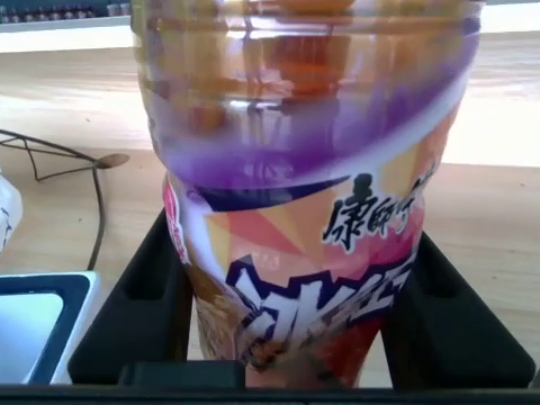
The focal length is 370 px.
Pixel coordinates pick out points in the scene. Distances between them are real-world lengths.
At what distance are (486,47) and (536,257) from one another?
0.211 meters

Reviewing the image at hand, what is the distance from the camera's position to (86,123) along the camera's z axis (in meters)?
0.535

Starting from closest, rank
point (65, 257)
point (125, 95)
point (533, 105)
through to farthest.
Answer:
point (65, 257) → point (533, 105) → point (125, 95)

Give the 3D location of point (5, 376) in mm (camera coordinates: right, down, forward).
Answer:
(-115, 76, 153)

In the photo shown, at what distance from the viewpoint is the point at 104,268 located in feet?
0.989

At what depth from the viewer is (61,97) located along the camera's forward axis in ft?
1.713

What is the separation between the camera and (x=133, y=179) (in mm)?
432

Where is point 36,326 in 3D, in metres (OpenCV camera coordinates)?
(-0.112, 0.060, 0.170)

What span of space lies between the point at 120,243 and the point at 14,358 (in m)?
0.178

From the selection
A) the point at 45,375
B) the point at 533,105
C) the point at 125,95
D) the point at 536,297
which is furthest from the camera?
the point at 125,95

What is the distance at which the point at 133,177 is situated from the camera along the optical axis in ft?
1.433

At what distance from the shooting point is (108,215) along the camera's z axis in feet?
1.215

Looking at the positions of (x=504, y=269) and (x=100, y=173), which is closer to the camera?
(x=504, y=269)

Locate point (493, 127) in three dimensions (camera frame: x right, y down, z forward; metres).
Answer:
(0.241, -0.081, 0.407)

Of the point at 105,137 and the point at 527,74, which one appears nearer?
the point at 527,74

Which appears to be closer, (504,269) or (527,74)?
(504,269)

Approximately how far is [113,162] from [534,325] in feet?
1.515

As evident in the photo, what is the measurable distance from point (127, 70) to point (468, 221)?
438mm

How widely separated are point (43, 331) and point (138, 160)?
0.335 metres

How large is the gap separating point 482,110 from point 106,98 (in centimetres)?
47.5

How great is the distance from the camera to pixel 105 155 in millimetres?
512

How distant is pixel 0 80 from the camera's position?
529mm

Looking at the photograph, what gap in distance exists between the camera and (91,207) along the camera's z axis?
1.264 feet
